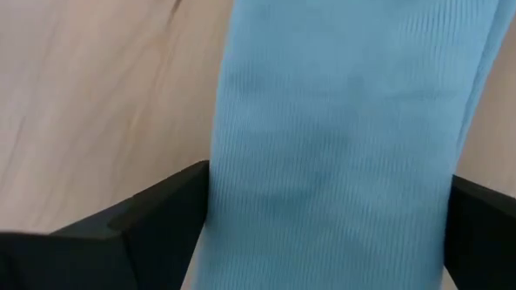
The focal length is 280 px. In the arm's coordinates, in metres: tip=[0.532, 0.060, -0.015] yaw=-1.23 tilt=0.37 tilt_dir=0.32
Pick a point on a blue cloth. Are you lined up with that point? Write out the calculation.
Blue cloth: at (348, 133)
Spot straight below the gripper: (306, 182)
Offset right in the image ≈ 0.012 m
Offset up in the image ≈ 0.019 m
Image right, in the arm's axes = (cos(yaw), sin(yaw)) = (cos(-1.23), sin(-1.23)) = (0.334, -0.942)
Image up, in the arm's axes = (-sin(yaw), cos(yaw)) = (0.942, 0.334)
Move = offset right · image right + offset up · image up = 0.012 · (0.334, -0.942) + 0.019 · (0.942, 0.334) = (0.022, -0.005) m
Target = tip + move = (0.532, 0.060) + (0.022, -0.005) = (0.554, 0.055) m
Length of the move = √(0.022² + (-0.005)²) = 0.023 m
Lined up (within 0.02 m)? 0.023 ≥ 0.02, so no
